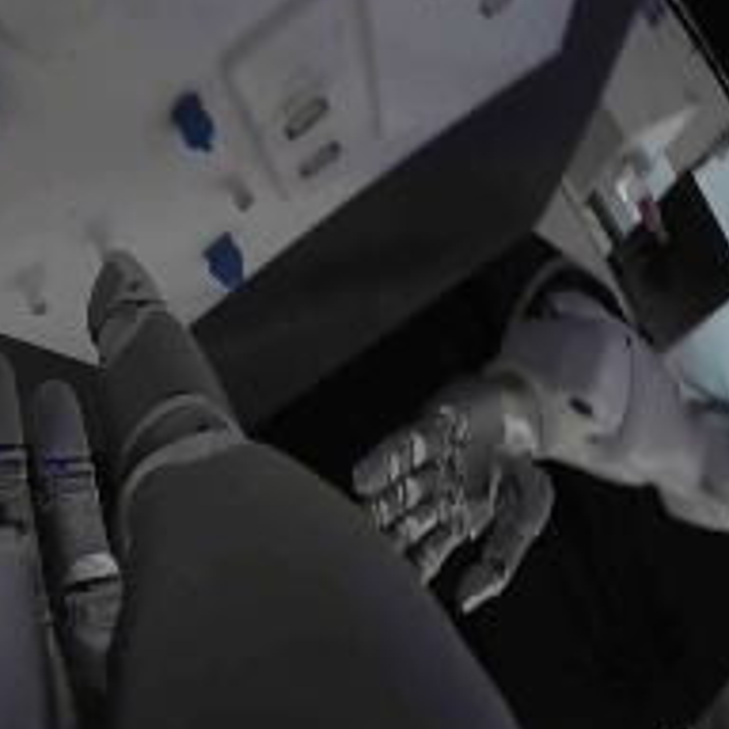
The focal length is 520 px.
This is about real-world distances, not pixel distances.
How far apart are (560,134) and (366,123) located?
0.299 m

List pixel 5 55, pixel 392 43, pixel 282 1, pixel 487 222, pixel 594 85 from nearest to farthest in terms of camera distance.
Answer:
pixel 5 55, pixel 282 1, pixel 392 43, pixel 594 85, pixel 487 222

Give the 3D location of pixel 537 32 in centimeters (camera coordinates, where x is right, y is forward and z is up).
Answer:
(12.1, 31.7, 17.1)

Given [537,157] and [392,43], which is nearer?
[392,43]

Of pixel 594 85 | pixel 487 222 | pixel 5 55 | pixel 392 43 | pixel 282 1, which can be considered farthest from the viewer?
pixel 487 222

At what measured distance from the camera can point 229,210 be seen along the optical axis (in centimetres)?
28.3

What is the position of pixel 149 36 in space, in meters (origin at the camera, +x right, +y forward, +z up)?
(-0.070, 0.165, 0.100)

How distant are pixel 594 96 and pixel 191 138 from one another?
42.8 centimetres

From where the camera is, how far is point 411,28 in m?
0.244

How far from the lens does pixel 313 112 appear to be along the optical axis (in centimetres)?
24.9

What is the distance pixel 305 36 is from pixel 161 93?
0.064m

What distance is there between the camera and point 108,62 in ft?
0.524

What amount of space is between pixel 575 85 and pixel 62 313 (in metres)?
0.435

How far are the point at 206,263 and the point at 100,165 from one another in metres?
0.120

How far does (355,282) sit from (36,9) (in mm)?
394

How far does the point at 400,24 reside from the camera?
23.7cm

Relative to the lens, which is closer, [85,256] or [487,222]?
[85,256]

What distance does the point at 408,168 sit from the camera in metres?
0.381

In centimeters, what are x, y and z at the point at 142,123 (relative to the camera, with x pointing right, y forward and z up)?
(-8.7, 19.4, 8.4)

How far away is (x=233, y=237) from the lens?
30.8 centimetres

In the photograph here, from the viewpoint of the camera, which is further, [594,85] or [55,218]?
[594,85]

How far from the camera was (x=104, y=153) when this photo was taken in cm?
19.0

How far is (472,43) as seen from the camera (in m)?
0.285
